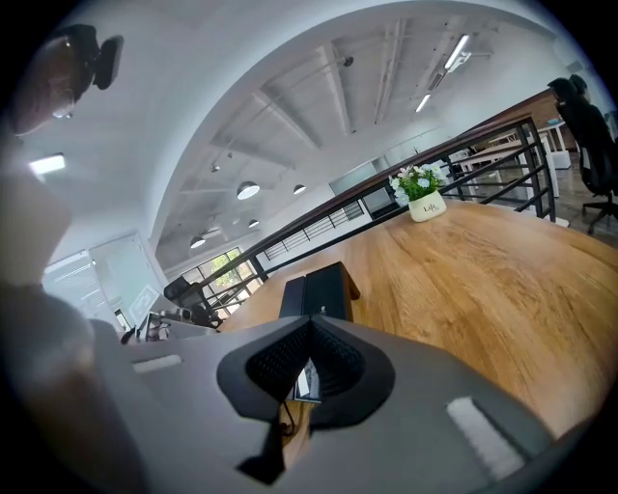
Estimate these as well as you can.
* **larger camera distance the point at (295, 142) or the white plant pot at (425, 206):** The point at (295, 142)
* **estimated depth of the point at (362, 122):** 15 ft
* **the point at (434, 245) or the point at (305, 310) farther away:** The point at (434, 245)
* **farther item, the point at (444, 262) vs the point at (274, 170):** The point at (274, 170)
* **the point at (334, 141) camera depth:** 17 ft
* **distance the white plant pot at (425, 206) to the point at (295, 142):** 18 ft
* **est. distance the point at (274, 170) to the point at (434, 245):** 21 ft
